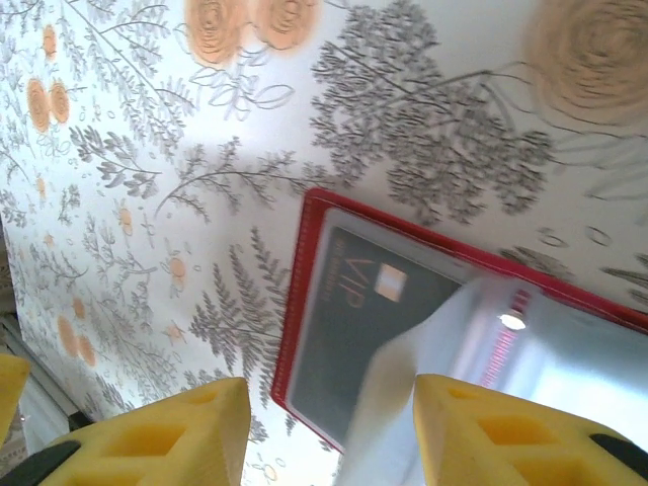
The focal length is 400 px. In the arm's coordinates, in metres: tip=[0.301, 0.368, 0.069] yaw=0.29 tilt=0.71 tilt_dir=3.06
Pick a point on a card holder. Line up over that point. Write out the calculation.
Card holder: at (305, 274)
Going straight down, the gripper lands at: (412, 334)
Offset right in the picture ≈ -0.052 m
Offset up in the picture ≈ 0.009 m
Picture right, in the arm's axes = (cos(yaw), sin(yaw)) = (cos(0.29), sin(0.29)) = (0.958, 0.286)
Picture up, in the arm's axes = (-sin(yaw), cos(yaw)) = (-0.286, 0.958)
Move = offset right * picture right + offset up * picture up = -0.052 * (0.958, 0.286) + 0.009 * (-0.286, 0.958) = (-0.052, -0.006) m
Target = tip + move = (0.301, 0.368) + (-0.052, -0.006) = (0.249, 0.362) m
Distance to move = sqrt((-0.052)^2 + (-0.006)^2) = 0.052 m
Lined up to begin with (within 0.02 m)? 0.052 >= 0.02, so no
